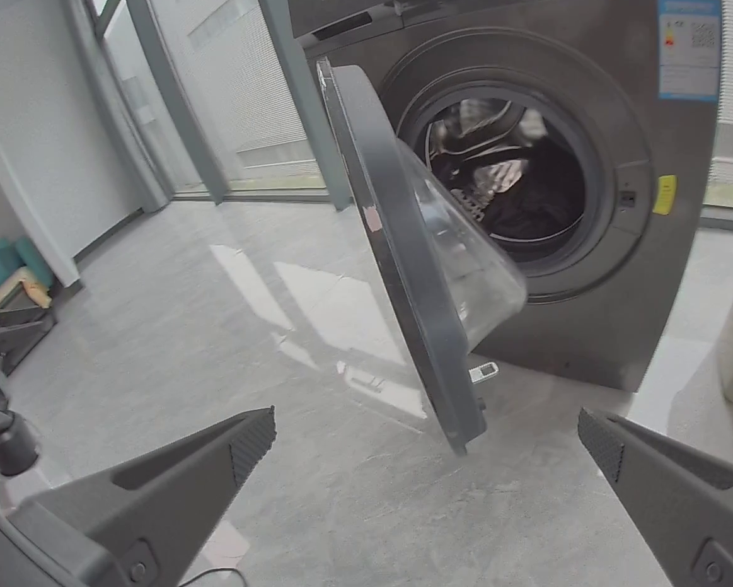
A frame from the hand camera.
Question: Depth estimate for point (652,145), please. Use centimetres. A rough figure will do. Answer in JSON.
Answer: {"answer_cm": 26}

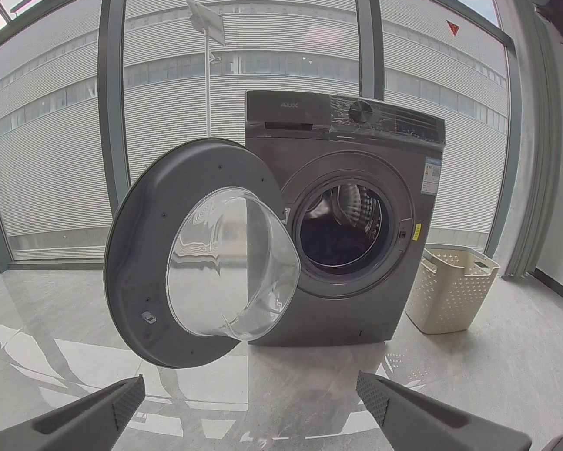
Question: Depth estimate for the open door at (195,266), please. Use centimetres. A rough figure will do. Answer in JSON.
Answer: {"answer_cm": 34}

